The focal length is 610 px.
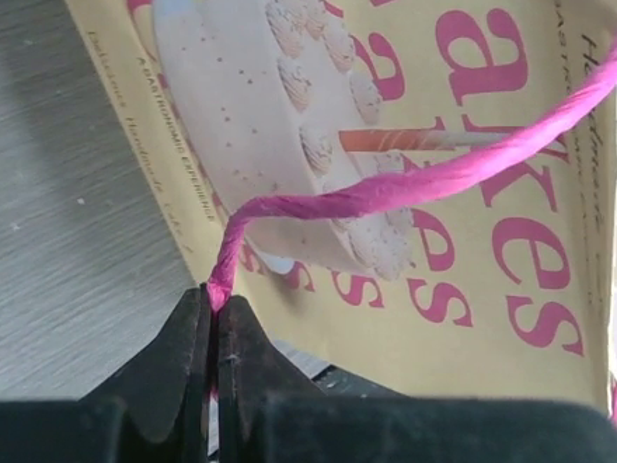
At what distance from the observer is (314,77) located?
178 millimetres

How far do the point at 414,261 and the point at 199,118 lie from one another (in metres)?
0.096

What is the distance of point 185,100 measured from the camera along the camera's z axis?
225 millimetres

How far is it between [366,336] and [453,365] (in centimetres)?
3.5

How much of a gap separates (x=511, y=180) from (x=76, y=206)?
21.1 cm

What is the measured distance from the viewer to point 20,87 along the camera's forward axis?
0.264 m

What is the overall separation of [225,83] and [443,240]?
0.089 meters

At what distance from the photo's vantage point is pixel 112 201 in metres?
0.302

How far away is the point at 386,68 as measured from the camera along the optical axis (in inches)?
6.34

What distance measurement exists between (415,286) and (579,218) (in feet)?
0.200

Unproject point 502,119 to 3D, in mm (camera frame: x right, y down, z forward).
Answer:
(45, -26, 149)

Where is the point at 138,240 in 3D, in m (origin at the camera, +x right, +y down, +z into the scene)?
(-0.091, 0.005, 0.314)

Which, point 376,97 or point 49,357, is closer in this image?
point 376,97

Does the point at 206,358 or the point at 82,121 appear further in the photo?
the point at 82,121

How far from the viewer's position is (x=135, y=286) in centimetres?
31.5

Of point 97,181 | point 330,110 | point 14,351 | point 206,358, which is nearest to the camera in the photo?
point 206,358

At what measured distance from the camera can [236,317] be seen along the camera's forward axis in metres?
0.120

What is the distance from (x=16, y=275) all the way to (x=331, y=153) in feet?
0.567

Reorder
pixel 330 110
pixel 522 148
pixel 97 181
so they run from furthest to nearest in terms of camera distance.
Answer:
pixel 97 181
pixel 330 110
pixel 522 148

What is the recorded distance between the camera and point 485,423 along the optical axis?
3.5cm

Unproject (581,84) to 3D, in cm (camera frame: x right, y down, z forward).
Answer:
(5.3, -2.9, 12.8)

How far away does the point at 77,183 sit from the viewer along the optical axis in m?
0.288

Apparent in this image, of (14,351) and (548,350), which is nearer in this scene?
(548,350)
